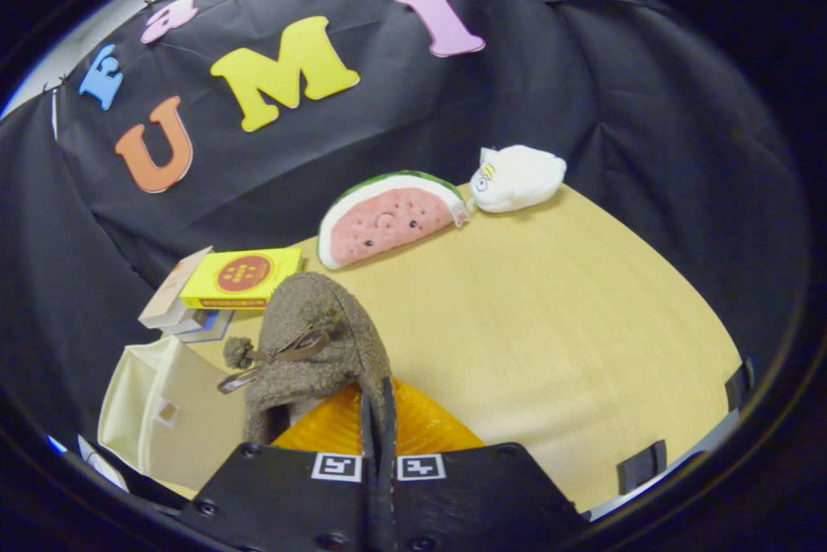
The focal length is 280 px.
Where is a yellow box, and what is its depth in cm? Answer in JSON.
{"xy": [241, 277], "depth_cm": 54.3}
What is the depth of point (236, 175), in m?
0.72
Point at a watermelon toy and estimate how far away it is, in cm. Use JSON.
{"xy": [390, 219], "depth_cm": 52.2}
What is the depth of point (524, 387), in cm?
26.3
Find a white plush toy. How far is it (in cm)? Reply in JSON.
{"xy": [517, 178], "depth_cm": 47.4}
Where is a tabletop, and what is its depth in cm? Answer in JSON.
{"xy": [574, 338], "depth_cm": 28.2}
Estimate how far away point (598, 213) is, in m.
0.43
